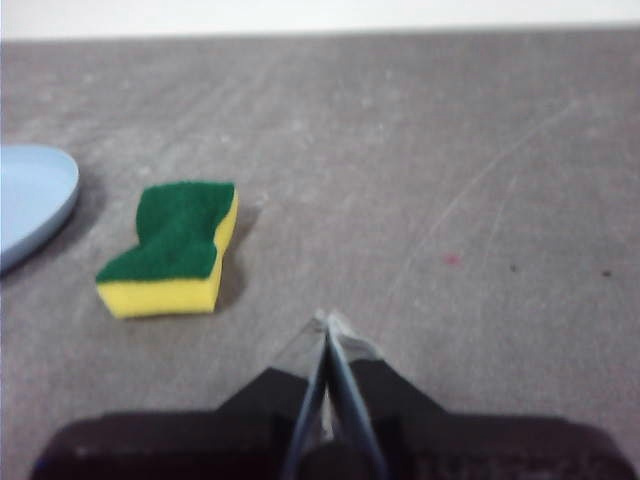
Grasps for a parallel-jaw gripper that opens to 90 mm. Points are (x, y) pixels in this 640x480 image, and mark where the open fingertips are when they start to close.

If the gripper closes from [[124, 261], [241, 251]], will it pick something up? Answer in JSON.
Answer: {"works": true}

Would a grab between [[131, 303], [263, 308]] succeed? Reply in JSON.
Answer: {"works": false, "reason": "finger_hits_object"}

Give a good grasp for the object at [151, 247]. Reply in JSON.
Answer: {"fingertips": [[131, 238], [239, 252]]}

